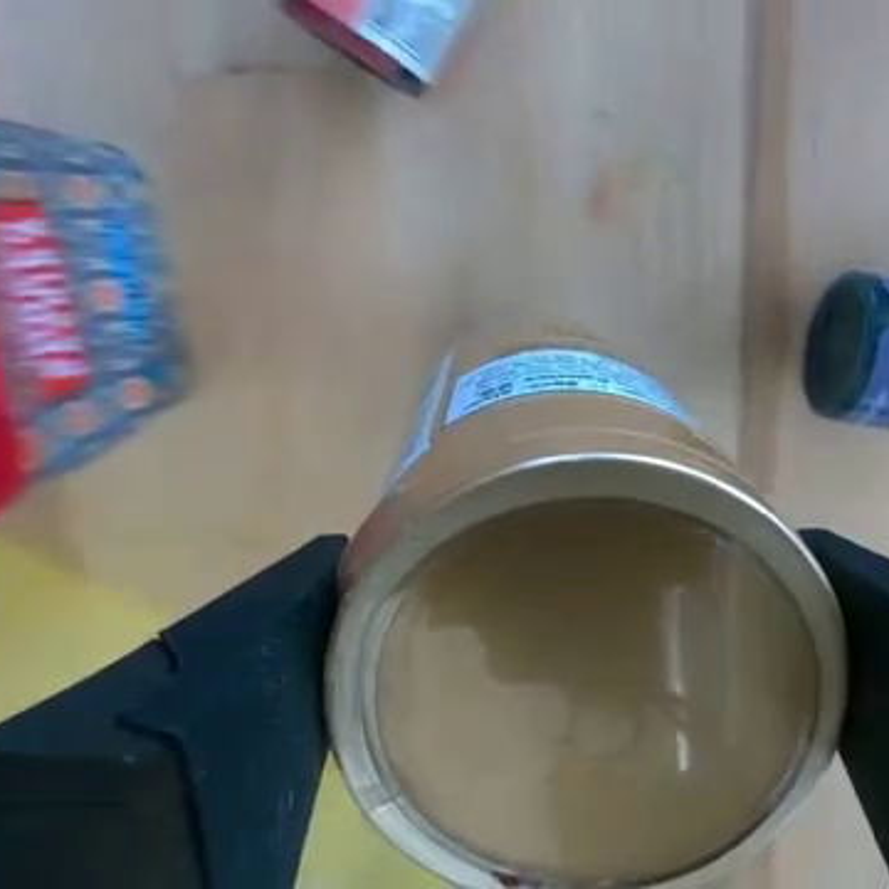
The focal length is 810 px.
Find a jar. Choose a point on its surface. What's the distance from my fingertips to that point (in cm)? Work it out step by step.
Where the fingertips would meet: at (593, 573), depth ≈ 10.9 cm
Jar: at (581, 655), depth ≈ 8.8 cm
Forward = object depth - fingertip depth = 8.8 - 10.9 = -2.1 cm
Right of the fingertips ≈ -0.3 cm
Down from the fingertips ≈ 0.5 cm
Distance = √(forward² + right² + down²) = √((-2.1)² + (-0.3)² + 0.5²) = 2.2 cm
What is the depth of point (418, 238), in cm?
19.6
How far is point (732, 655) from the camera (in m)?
0.088
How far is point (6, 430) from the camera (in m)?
0.129
